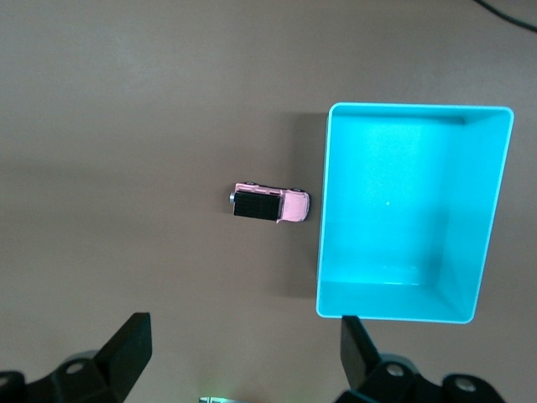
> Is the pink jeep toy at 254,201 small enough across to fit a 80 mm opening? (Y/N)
Y
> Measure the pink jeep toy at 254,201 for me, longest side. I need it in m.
roughly 0.127 m
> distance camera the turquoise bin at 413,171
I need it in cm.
roughly 53.7 cm
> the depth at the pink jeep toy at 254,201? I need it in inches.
roughly 20.3 in
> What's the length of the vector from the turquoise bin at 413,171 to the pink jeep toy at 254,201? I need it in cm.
roughly 26.7 cm
